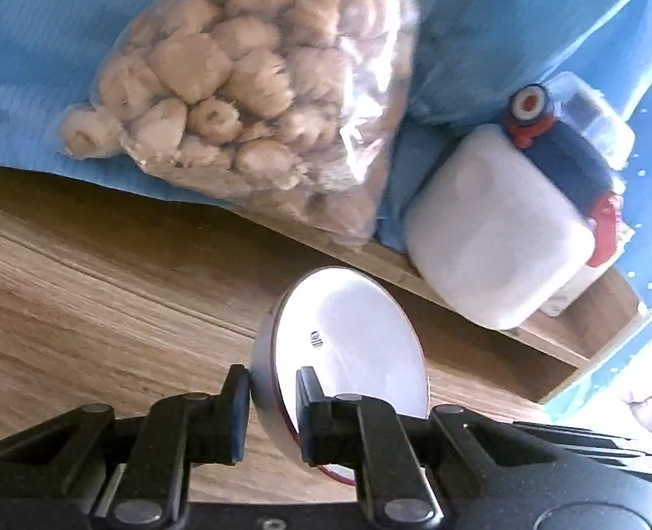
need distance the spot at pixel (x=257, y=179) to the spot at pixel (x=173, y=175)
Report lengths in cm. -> approximately 3.6 cm
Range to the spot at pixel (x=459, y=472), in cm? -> approximately 7.6 cm
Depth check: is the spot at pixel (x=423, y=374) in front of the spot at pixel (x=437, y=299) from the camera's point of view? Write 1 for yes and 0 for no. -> 1
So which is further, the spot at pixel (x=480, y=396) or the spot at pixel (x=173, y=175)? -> the spot at pixel (x=480, y=396)
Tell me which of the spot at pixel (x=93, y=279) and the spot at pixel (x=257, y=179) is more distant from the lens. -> the spot at pixel (x=93, y=279)
